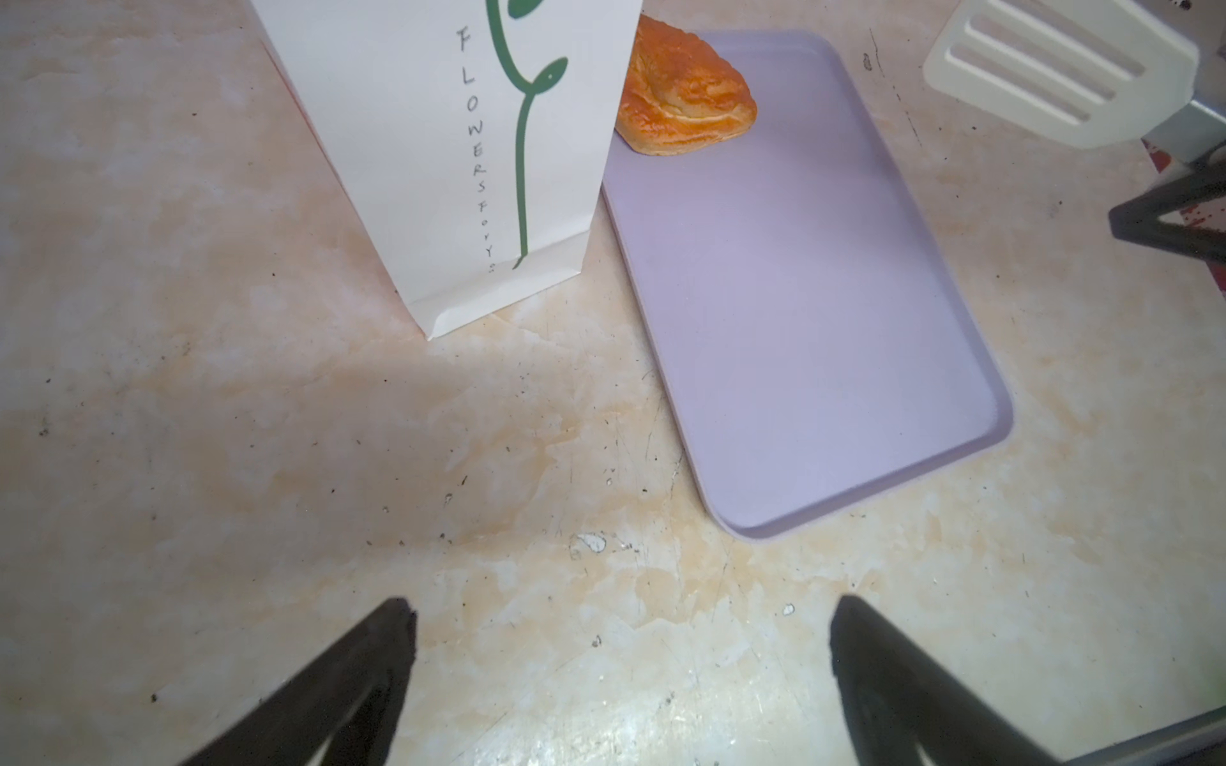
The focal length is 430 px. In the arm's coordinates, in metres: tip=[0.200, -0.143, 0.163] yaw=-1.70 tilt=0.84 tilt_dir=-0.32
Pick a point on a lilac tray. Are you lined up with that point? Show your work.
Lilac tray: pixel (836, 387)
Going straight down, the gripper lands at: (558, 580)
Offset right in the image ~ 0.192 m
Offset up in the image ~ 0.117 m
Image right, in the arm's axes = (cos(yaw), sin(yaw)) = (cos(-1.70), sin(-1.70)) = (-0.129, -0.992)
Image up, in the arm's axes = (-sin(yaw), cos(yaw)) = (0.992, -0.129)
Move = offset right * image right + offset up * image up = 0.192 * (-0.129, -0.992) + 0.117 * (0.992, -0.129) = (0.091, -0.206) m
New position = tip + move = (0.200, -0.143) + (0.091, -0.206) = (0.291, -0.349) m
Length of the move = sqrt(0.091**2 + (-0.206)**2) = 0.225 m
Lined up (within 0.02 m)? 0.225 >= 0.02, so no
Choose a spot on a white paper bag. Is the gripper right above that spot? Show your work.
White paper bag: pixel (457, 99)
Going straight down, the gripper lands at: (558, 580)
Offset right in the image ~ -0.052 m
Offset up in the image ~ 0.141 m
Image right, in the arm's axes = (cos(yaw), sin(yaw)) = (cos(-1.70), sin(-1.70)) = (-0.129, -0.992)
Image up, in the arm's axes = (-sin(yaw), cos(yaw)) = (0.992, -0.129)
Move = offset right * image right + offset up * image up = -0.052 * (-0.129, -0.992) + 0.141 * (0.992, -0.129) = (0.147, 0.033) m
New position = tip + move = (0.200, -0.143) + (0.147, 0.033) = (0.347, -0.110) m
Length of the move = sqrt(0.147**2 + 0.033**2) = 0.151 m
Lined up (within 0.02 m)? 0.151 >= 0.02, so no
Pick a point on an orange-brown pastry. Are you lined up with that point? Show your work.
Orange-brown pastry: pixel (687, 107)
Going straight down, the gripper lands at: (558, 580)
Offset right in the image ~ 0.074 m
Offset up in the image ~ 0.294 m
Image right, in the arm's axes = (cos(yaw), sin(yaw)) = (cos(-1.70), sin(-1.70)) = (-0.129, -0.992)
Image up, in the arm's axes = (-sin(yaw), cos(yaw)) = (0.992, -0.129)
Move = offset right * image right + offset up * image up = 0.074 * (-0.129, -0.992) + 0.294 * (0.992, -0.129) = (0.282, -0.111) m
New position = tip + move = (0.200, -0.143) + (0.282, -0.111) = (0.482, -0.254) m
Length of the move = sqrt(0.282**2 + (-0.111)**2) = 0.303 m
Lined up (within 0.02 m)? 0.303 >= 0.02, so no
